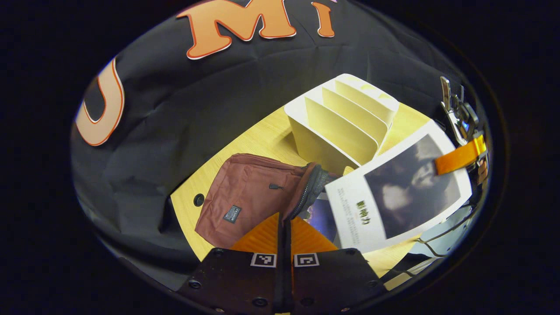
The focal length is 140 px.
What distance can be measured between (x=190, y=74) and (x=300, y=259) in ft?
1.47

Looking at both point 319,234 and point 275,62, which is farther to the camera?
point 275,62

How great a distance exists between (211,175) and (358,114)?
0.55 m

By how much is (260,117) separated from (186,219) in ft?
1.85

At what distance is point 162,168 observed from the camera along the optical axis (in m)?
0.37

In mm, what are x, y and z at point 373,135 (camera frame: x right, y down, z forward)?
(281, -84, 345)

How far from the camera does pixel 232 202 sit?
32.8cm

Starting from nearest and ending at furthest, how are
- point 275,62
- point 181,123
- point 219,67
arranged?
point 219,67
point 181,123
point 275,62

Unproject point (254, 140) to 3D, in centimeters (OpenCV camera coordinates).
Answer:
(-9.8, -9.1, 54.9)

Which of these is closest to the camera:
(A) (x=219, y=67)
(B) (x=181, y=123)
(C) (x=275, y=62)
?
(A) (x=219, y=67)

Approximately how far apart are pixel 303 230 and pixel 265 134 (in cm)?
49.6

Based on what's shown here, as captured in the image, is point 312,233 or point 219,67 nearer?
point 312,233

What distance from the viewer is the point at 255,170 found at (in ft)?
1.17

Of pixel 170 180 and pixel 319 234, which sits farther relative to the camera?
pixel 170 180

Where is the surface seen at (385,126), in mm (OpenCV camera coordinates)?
(285, -104, 288)

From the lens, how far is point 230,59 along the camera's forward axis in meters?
0.29

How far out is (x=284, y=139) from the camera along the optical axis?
1.709ft

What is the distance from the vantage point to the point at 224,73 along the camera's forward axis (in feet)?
1.03

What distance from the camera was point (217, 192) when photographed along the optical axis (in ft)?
1.10

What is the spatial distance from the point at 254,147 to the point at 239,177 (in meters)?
0.20

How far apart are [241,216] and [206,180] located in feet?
0.84

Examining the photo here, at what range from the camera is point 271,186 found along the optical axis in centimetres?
34.2

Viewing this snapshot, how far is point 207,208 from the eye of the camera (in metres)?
0.30
